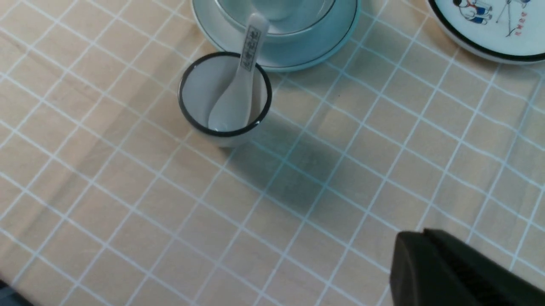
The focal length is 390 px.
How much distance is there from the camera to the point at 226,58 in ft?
1.09

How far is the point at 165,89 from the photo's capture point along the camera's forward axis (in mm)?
401

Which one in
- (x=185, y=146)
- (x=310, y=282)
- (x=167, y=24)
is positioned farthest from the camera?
(x=167, y=24)

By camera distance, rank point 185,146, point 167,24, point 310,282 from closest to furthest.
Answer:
point 310,282 < point 185,146 < point 167,24

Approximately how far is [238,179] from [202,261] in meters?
0.08

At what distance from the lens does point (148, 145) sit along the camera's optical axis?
1.260 feet

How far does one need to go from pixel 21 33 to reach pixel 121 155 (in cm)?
17.9

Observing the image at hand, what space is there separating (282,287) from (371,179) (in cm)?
13.6

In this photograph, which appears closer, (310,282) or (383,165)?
(310,282)

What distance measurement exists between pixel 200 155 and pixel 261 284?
13.8 cm

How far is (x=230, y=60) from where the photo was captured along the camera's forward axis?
1.097 feet

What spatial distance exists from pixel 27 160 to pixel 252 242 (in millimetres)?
231

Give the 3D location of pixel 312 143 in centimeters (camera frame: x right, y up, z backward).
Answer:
(3.3, 1.8, -39.4)

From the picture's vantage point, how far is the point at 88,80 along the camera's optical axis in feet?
1.31

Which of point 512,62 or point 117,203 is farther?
point 512,62

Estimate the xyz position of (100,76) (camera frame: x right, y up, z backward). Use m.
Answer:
(-0.186, 0.087, -0.401)

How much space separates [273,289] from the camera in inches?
13.98

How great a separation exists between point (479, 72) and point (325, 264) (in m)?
0.27

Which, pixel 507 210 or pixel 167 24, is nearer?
pixel 507 210

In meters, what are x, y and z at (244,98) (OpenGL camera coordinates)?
(-0.033, 0.057, -0.355)

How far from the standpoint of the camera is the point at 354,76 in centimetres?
41.8

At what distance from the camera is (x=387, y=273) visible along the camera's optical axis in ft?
1.20

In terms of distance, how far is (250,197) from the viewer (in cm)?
37.6
